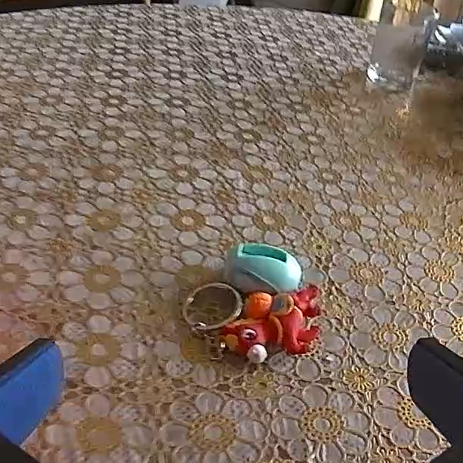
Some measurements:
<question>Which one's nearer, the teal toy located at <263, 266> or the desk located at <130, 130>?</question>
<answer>The teal toy.</answer>
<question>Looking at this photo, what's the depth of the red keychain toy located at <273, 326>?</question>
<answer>26.2 centimeters.</answer>
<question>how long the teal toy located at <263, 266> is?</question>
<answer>3.9 centimeters.</answer>
